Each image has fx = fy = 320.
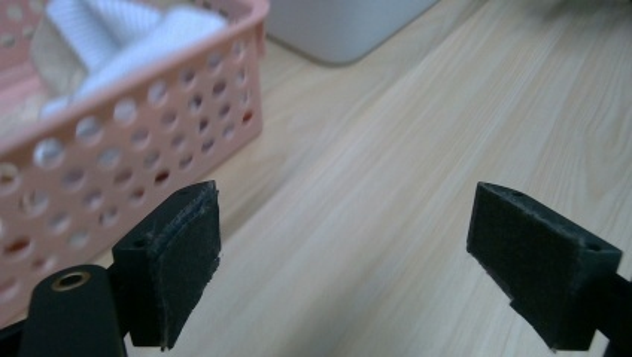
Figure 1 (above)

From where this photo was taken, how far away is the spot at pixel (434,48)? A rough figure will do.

roughly 29 cm

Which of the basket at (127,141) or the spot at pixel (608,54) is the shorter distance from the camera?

the basket at (127,141)

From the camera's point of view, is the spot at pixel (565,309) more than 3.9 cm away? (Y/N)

Y

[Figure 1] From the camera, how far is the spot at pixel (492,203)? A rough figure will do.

roughly 8 cm

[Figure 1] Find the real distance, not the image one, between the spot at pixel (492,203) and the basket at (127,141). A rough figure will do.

roughly 14 cm

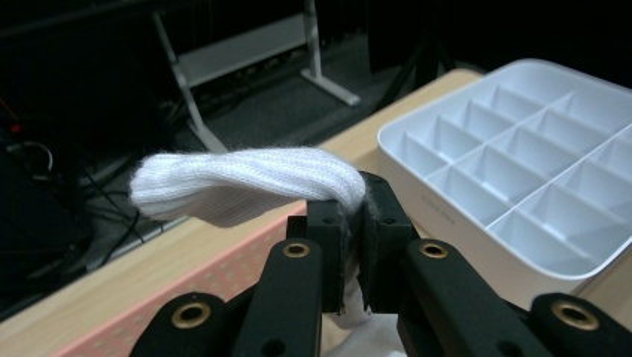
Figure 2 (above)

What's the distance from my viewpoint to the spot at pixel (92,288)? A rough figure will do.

roughly 36 cm

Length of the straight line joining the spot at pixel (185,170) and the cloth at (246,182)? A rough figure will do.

roughly 2 cm

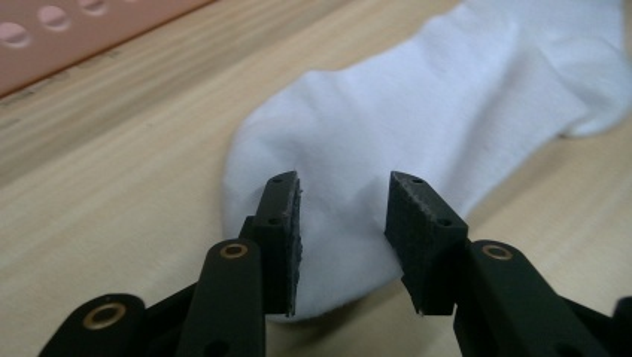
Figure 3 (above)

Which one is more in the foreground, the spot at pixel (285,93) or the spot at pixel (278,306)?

the spot at pixel (278,306)

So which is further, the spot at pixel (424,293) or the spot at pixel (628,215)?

the spot at pixel (628,215)

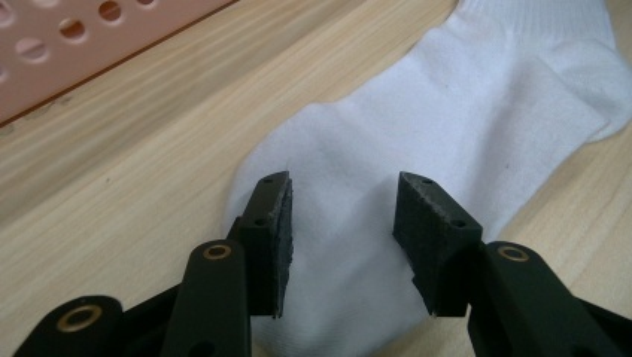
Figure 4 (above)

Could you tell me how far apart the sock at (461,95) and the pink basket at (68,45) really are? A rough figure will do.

roughly 16 cm

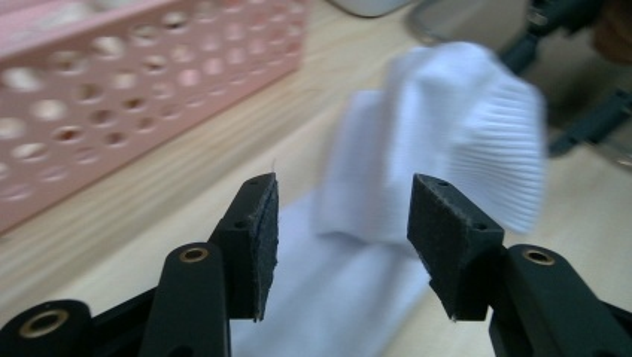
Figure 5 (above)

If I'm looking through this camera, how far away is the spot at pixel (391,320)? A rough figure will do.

roughly 15 cm

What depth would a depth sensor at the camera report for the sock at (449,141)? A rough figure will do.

roughly 15 cm

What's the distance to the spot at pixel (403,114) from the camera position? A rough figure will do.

roughly 14 cm

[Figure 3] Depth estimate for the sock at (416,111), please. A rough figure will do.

roughly 14 cm

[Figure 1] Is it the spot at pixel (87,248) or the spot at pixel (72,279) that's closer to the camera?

the spot at pixel (72,279)

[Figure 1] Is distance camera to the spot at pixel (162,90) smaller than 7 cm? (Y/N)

N

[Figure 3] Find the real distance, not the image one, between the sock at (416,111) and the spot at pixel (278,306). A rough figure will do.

roughly 10 cm

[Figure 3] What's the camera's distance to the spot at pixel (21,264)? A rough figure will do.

roughly 11 cm

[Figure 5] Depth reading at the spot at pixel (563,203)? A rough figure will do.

roughly 20 cm

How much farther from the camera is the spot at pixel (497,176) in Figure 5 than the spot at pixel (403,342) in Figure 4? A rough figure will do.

7 cm

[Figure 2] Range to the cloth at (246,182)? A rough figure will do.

roughly 9 cm

